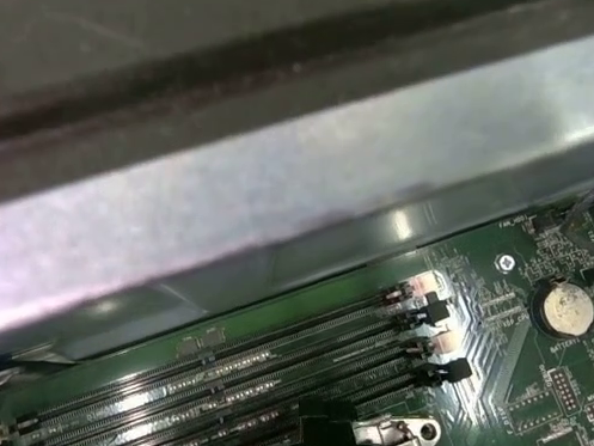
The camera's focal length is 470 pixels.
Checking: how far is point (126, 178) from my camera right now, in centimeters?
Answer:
2.7
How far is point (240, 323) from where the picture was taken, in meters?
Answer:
0.171
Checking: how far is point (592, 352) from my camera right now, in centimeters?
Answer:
17.9
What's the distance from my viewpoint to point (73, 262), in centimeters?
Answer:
2.6
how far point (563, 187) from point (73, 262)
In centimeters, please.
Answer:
19.4
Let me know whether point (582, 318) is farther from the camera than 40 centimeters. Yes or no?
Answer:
No.
